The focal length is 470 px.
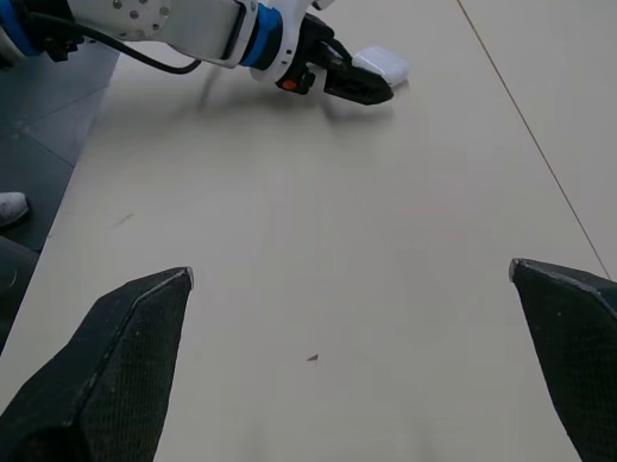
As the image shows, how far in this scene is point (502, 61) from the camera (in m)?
0.503

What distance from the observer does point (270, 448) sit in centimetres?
22.9

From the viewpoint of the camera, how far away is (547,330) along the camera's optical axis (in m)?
0.089

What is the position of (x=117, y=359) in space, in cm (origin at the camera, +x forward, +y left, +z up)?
(6.6, 2.7, -1.8)

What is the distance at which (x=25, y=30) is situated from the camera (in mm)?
282

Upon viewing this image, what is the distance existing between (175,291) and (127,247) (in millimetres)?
215

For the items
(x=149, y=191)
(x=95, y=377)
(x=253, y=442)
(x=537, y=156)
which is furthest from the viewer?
(x=537, y=156)

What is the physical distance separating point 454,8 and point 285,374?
0.513m

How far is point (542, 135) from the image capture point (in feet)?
1.411

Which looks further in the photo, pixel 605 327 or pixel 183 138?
pixel 183 138

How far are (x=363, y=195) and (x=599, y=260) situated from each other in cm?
18.9

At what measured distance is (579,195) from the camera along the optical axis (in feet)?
1.270

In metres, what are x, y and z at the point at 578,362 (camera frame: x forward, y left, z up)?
(0.078, -0.046, -0.023)

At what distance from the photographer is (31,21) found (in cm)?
27.9

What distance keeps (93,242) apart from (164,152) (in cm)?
9.2

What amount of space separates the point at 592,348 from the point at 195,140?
0.328 meters

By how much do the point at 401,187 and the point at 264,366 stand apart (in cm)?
18.3

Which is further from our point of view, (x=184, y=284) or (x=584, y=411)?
(x=184, y=284)

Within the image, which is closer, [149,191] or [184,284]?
[184,284]

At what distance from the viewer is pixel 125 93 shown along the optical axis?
1.257ft

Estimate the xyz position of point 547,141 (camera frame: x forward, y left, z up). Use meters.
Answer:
(0.426, -0.223, 0.083)

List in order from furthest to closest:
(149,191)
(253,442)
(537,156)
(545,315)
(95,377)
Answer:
1. (537,156)
2. (149,191)
3. (253,442)
4. (545,315)
5. (95,377)

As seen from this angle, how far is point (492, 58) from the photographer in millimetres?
504
